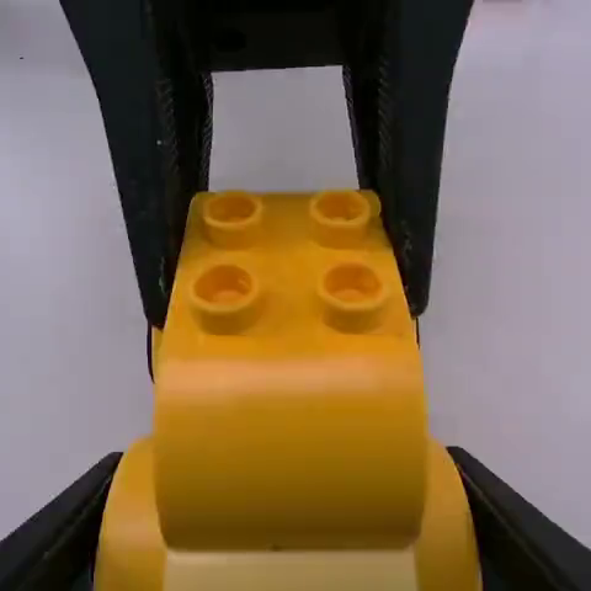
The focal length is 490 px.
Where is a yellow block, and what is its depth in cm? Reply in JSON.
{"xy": [292, 436], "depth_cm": 5.9}
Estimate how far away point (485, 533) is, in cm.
6.9
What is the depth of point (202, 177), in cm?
11.7
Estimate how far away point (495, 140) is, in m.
0.22
